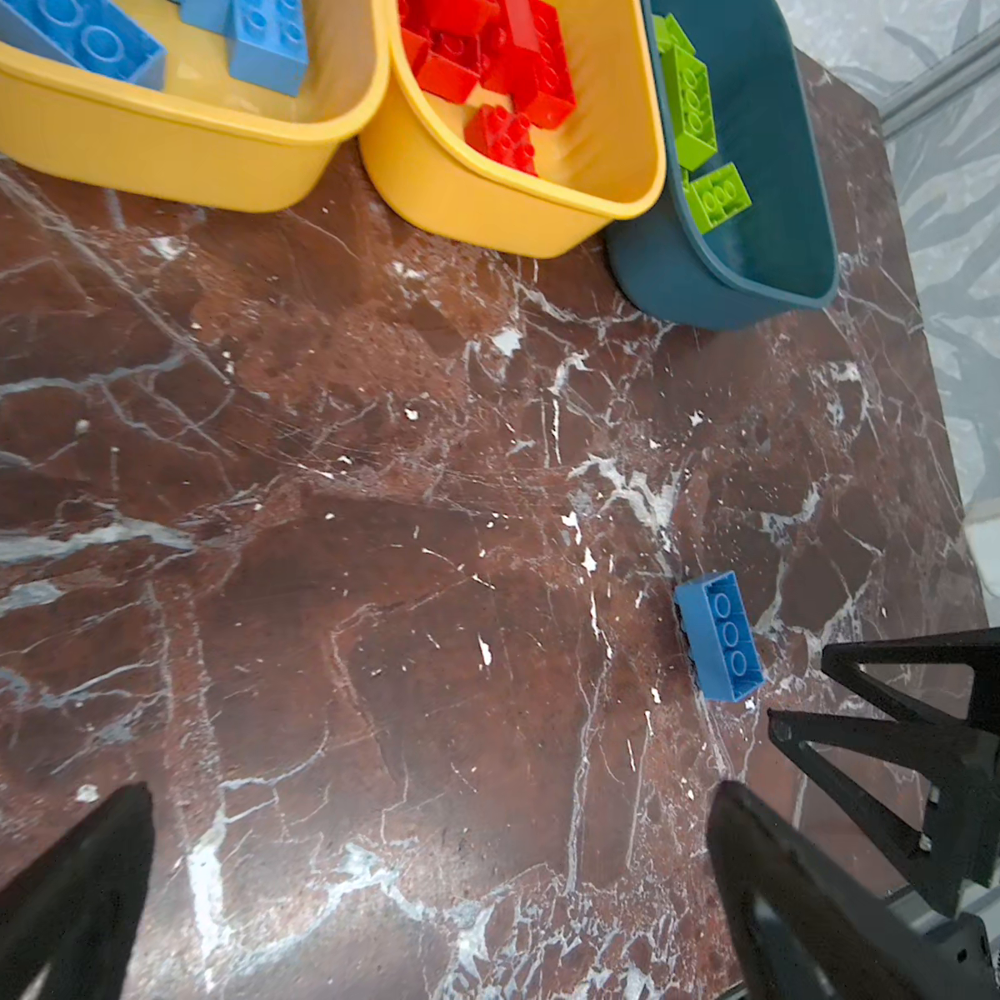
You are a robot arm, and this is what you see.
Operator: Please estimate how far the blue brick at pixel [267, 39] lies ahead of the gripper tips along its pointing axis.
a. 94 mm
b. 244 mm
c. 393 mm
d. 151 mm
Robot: b
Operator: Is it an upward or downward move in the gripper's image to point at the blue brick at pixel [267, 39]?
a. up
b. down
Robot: a
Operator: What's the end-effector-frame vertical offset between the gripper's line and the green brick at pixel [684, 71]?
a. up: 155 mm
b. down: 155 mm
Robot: a
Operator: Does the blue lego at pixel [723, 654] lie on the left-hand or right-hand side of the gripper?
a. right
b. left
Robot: a
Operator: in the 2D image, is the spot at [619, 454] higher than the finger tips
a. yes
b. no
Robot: a
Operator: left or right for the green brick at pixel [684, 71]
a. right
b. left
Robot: a
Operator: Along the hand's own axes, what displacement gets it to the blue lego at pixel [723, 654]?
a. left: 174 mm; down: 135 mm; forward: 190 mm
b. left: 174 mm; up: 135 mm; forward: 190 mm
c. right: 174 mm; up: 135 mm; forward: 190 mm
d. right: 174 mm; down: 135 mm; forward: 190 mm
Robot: d
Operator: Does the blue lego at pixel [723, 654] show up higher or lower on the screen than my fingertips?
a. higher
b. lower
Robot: a
